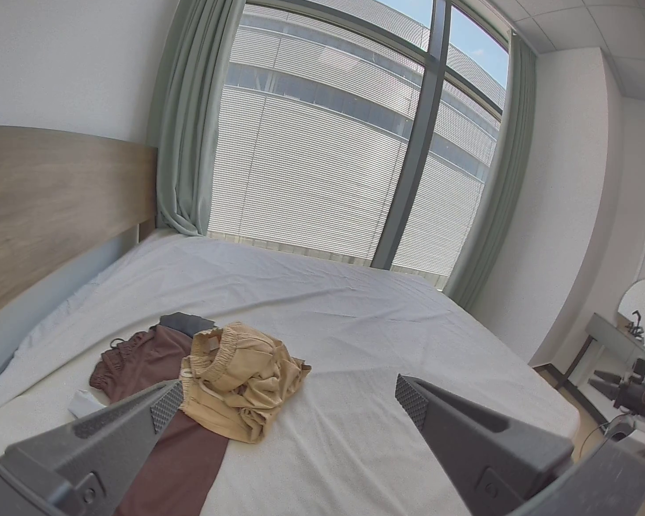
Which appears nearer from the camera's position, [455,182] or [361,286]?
[361,286]

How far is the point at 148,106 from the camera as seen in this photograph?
83.2 cm

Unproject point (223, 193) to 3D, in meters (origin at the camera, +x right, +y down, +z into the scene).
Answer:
(-0.598, -0.406, 1.293)

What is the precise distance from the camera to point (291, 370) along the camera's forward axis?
0.465 meters

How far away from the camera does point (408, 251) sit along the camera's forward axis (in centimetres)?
178.3

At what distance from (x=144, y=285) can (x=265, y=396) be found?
587mm

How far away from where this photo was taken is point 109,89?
49.8 cm

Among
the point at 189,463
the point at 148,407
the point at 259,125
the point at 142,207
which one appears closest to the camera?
the point at 148,407

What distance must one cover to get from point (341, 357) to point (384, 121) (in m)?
1.535

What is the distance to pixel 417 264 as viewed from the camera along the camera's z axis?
6.084 ft

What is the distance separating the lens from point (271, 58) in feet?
3.611

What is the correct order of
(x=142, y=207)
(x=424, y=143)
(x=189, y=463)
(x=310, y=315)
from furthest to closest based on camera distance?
1. (x=424, y=143)
2. (x=142, y=207)
3. (x=310, y=315)
4. (x=189, y=463)

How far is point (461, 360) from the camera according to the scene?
0.801 metres

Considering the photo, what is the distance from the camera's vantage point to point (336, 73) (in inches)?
49.44

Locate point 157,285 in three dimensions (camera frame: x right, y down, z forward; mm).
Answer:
(-557, 92, 649)

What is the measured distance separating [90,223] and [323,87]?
1.446m

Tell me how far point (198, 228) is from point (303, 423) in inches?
47.90

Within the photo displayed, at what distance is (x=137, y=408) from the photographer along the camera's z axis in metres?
0.050

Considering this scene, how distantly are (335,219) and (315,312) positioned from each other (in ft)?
2.967

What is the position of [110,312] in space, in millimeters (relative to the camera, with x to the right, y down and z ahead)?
(-575, 148, 449)

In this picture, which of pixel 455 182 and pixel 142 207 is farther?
pixel 455 182

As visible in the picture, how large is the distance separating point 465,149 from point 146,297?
88.92 inches
